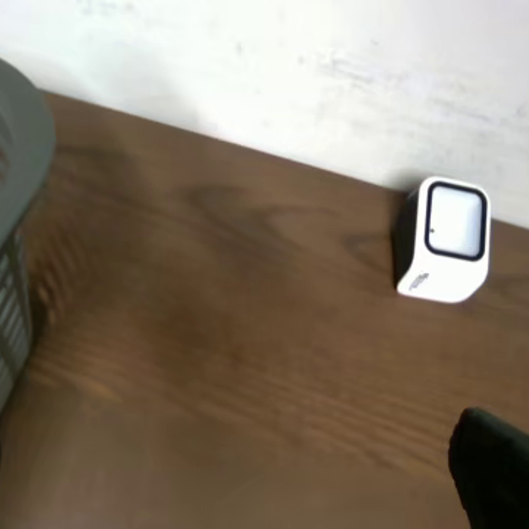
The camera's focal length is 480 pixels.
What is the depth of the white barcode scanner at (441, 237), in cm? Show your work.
Actual span ≈ 14.3 cm
Endpoints: (441, 177), (441, 301)
Span in pixels = 301 − 177 = 124 px
Depth = focal length × actual span ÷ span in pixels = 480 × 14.3 ÷ 124 = 55.4 cm
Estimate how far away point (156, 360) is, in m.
0.475
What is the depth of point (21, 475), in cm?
40.8
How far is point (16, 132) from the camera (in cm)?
26.0
